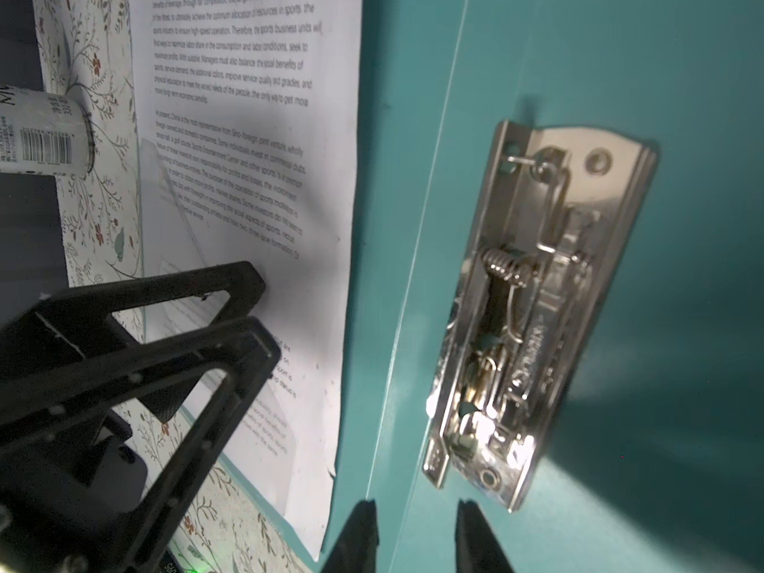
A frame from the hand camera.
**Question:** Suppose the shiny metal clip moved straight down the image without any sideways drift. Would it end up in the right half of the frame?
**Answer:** yes

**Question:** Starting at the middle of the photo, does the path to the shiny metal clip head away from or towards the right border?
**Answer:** towards

